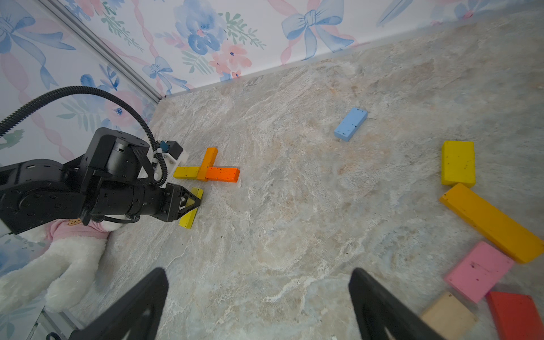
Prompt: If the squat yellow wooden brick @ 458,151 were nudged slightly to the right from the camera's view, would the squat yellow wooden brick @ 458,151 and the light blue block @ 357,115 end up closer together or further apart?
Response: Further apart

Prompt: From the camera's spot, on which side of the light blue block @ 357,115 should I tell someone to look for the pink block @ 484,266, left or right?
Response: Right

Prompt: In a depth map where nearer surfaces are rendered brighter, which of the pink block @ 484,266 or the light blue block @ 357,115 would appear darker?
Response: The light blue block

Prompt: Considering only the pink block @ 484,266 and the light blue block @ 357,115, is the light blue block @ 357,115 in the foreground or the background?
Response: The background

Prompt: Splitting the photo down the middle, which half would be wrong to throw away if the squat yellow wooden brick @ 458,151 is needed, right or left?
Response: Right

